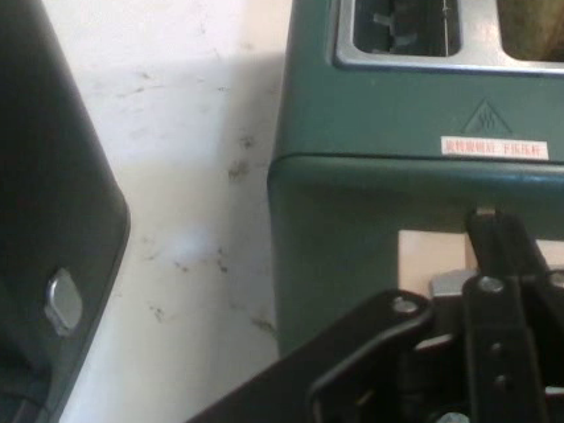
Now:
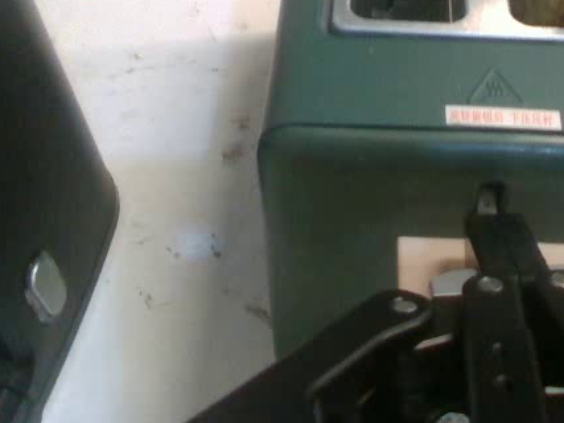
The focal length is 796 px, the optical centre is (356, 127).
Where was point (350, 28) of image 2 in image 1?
[353, 62]
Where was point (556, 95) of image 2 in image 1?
[544, 126]
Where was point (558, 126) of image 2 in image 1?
[545, 156]
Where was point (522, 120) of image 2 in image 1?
[512, 151]
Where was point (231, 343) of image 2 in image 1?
[238, 354]
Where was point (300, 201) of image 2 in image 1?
[306, 224]
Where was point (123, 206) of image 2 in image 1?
[133, 224]
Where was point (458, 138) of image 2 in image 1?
[454, 166]
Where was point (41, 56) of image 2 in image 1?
[60, 83]
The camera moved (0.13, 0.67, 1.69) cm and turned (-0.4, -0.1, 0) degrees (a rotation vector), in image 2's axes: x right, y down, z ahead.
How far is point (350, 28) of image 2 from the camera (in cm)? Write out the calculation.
Same point in image 1: (353, 62)
Lens distortion: small
With the camera's turn undone = (353, 62) rotated by (0.4, 0.1, 0) degrees = (354, 56)
Shift in y = 56 - 28 = 28 px
Pixels from centre = 56 - 127 = -71 px
Depth = (focal length * move down - pixels from centre * move ahead) / shift = (796 * 0.67 - (-71) * 1.69) / 28 = (533.32 - (-119.99)) / 28 = 653.31 / 28 = 23.3 cm
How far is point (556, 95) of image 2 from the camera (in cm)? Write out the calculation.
Same point in image 1: (544, 126)
Lens distortion: small
With the camera's turn undone = (544, 126) rotated by (0.4, 0.1, 0) degrees = (545, 120)
Shift in y = 120 - 95 = 25 px
Pixels from centre = 120 - 127 = -7 px
Depth = (focal length * move down - pixels from centre * move ahead) / shift = (796 * 0.67 - (-7) * 1.69) / 25 = (533.32 - (-11.83)) / 25 = 545.15 / 25 = 21.8 cm
